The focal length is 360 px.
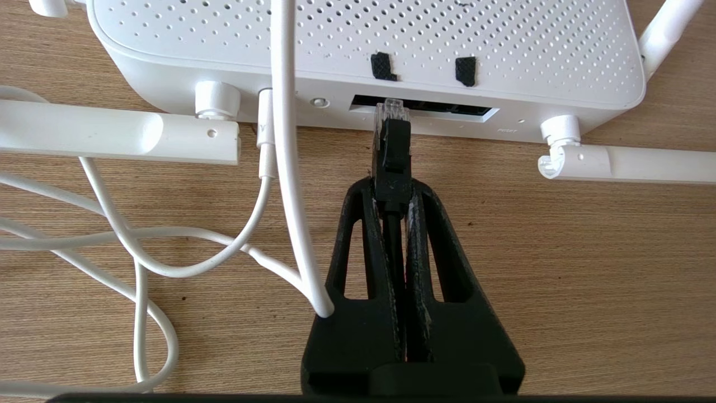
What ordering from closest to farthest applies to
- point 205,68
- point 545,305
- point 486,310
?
point 486,310, point 205,68, point 545,305

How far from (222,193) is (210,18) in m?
0.06

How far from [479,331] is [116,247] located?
0.12m

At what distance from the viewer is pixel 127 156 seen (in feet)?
0.37

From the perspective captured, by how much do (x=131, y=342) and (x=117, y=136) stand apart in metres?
0.07

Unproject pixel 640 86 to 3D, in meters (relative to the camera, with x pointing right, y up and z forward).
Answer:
(0.121, 0.052, 0.153)

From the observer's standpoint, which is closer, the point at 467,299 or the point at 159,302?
the point at 467,299

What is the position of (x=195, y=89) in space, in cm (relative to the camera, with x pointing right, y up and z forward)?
(-5.7, 4.1, 12.4)

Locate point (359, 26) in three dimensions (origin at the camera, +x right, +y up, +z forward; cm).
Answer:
(0.0, 6.4, 12.6)

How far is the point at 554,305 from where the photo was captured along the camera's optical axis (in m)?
0.16

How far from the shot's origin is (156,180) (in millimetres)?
136

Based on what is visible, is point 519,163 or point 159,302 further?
point 519,163

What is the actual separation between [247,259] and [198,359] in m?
0.04

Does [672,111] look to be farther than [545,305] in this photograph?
Yes

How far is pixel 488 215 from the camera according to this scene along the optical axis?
0.538ft

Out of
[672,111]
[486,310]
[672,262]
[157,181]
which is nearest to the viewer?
[486,310]

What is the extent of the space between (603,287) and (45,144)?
224 millimetres

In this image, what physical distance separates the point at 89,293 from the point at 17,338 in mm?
23

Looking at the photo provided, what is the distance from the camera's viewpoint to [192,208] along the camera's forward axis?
0.14m

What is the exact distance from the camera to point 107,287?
12.4 cm

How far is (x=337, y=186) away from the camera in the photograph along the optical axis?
151 millimetres

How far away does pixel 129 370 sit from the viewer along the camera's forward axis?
4.69 inches

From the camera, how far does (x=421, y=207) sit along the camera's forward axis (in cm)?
10.9
